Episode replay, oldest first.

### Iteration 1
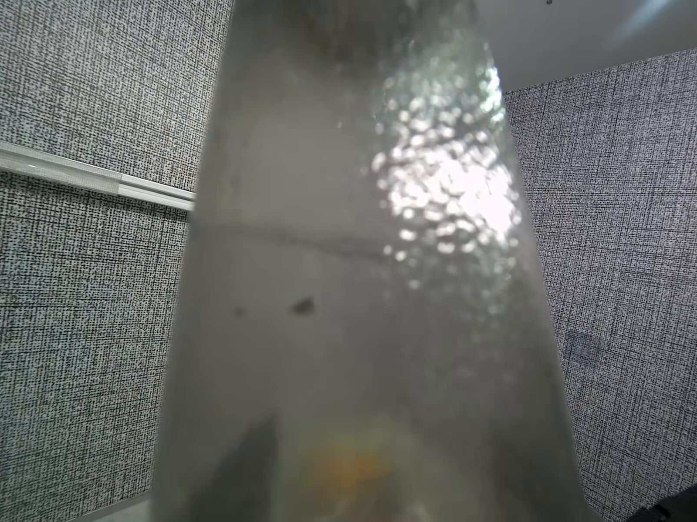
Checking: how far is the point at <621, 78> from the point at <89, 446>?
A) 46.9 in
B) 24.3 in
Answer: A
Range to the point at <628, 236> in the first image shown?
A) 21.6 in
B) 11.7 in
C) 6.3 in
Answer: A

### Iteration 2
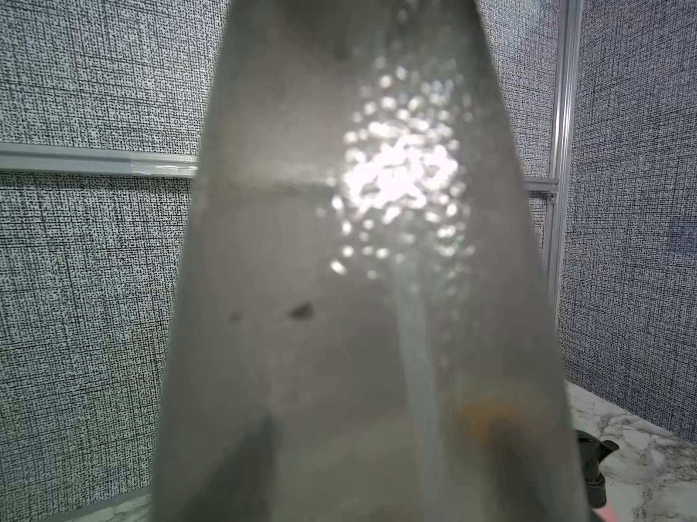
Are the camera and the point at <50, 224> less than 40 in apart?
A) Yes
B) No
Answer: A
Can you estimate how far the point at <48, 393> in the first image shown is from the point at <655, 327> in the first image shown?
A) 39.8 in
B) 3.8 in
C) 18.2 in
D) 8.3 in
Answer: A
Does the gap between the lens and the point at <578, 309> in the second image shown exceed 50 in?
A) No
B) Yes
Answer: A
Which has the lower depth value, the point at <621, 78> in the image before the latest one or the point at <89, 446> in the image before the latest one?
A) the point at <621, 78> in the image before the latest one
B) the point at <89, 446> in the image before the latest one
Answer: B
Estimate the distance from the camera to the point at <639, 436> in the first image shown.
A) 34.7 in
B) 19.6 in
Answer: B
